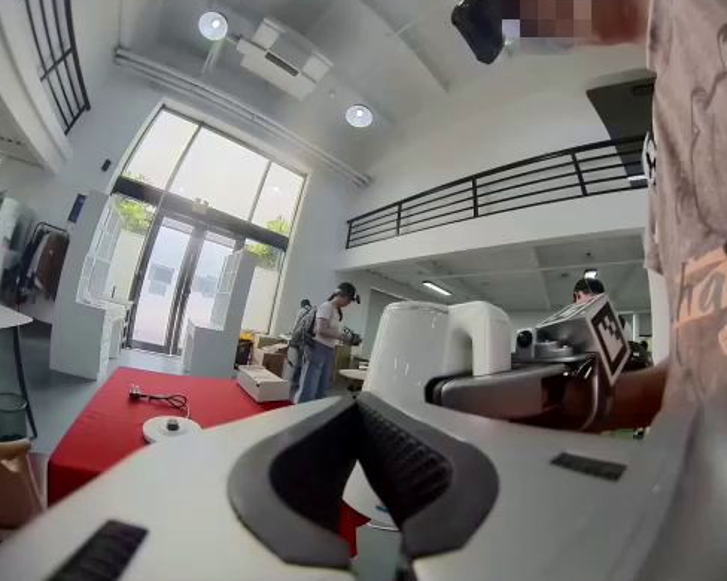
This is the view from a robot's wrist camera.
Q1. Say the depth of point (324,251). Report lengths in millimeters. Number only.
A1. 4522

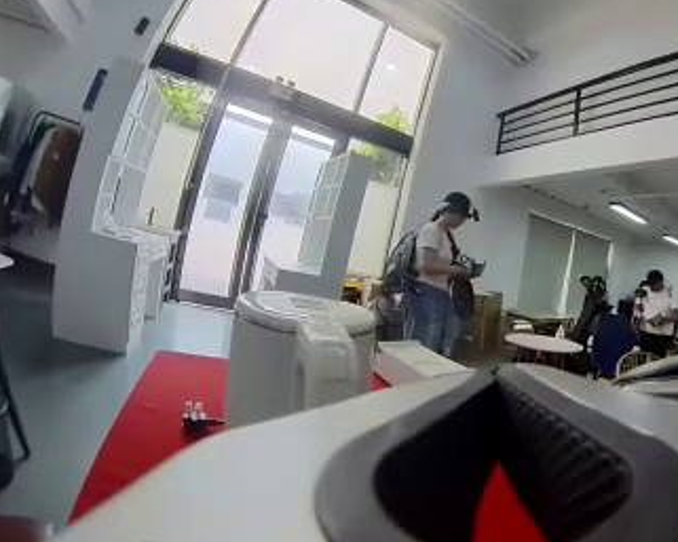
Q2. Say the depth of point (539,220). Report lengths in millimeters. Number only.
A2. 4359

